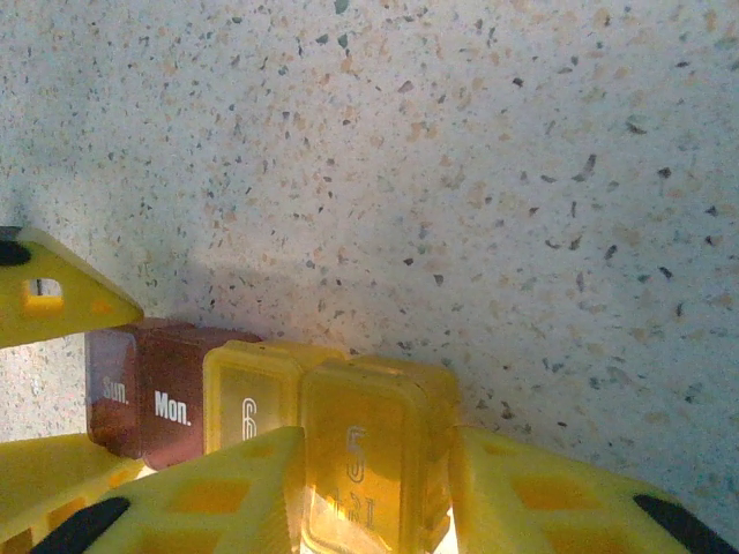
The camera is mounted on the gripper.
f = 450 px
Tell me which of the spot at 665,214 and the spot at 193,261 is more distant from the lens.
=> I think the spot at 193,261.
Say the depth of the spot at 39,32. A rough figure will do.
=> 8 inches.
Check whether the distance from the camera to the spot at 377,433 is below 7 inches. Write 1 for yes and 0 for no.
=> 1
